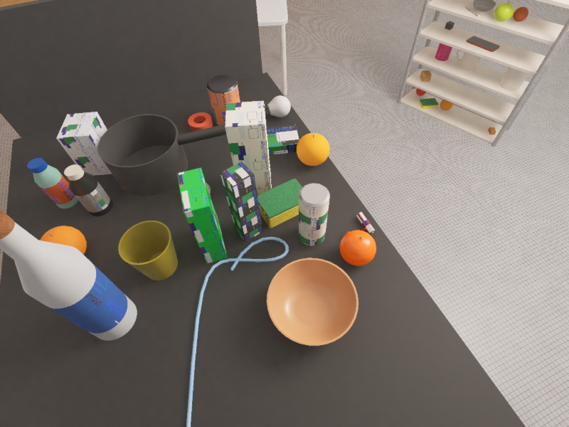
Depth-wise, of the pot at pixel x=145, y=147 and the bottle at pixel x=52, y=183, the nearer is the bottle.
As far as I can tell, the can at pixel x=222, y=95 is 31.8 in from the camera.
From the viewpoint of this photo, point x=155, y=107 is 37.4 in away.
As for point x=542, y=336 and point x=82, y=375, the farther away is point x=542, y=336.
Along the camera's viewing axis, point x=48, y=288 is 16.3 in out.
The Euclidean distance from the pot at pixel x=145, y=147 to point x=542, y=336 measures 58.7 in.
Between point x=219, y=74 and point x=460, y=4, the one that comes first in depth is point x=219, y=74.
Along the camera's viewing axis, point x=215, y=240 is 23.6 in out.
